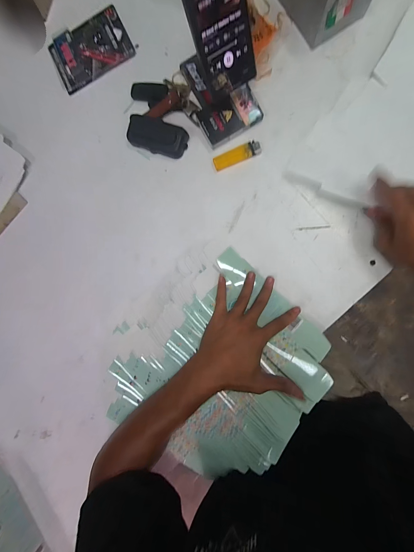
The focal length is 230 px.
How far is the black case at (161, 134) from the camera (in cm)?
40.7
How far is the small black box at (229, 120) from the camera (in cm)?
38.6
